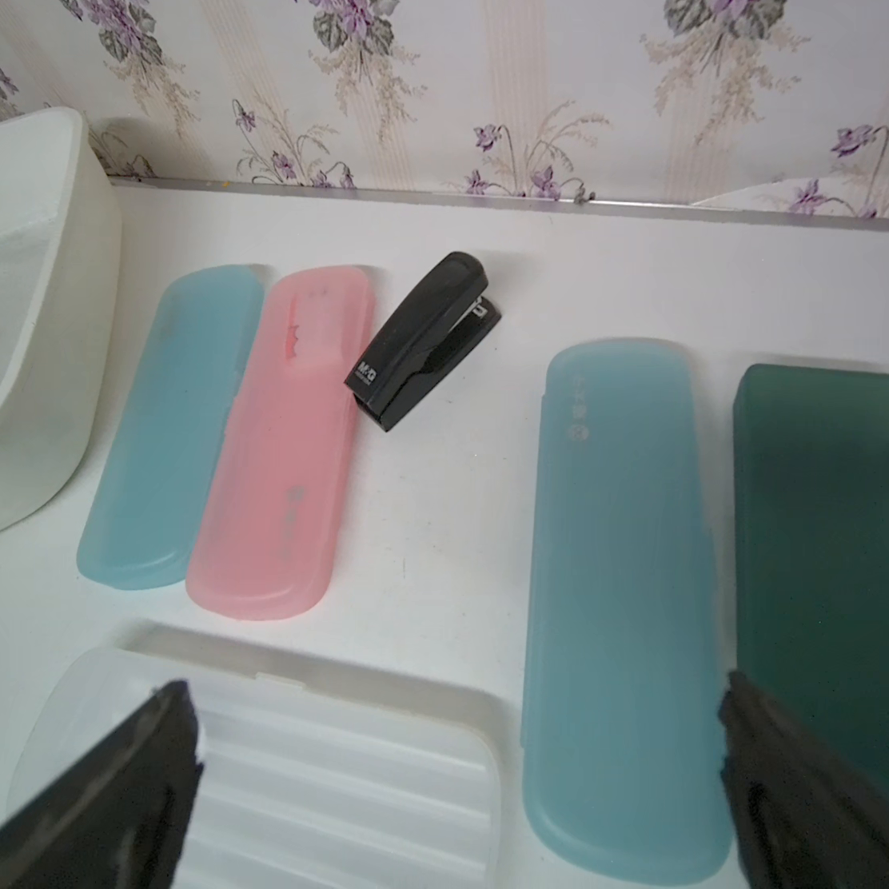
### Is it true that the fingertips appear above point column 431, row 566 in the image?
no

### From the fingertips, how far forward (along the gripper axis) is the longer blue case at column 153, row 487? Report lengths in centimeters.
20.4 cm

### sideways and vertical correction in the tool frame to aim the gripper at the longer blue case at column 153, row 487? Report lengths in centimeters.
left 18.1 cm and down 9.6 cm

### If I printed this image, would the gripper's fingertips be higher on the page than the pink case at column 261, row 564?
no

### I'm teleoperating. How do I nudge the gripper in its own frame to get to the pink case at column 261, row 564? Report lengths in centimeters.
left 10.0 cm, down 10.2 cm and forward 15.1 cm

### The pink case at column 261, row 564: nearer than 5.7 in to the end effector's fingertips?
no

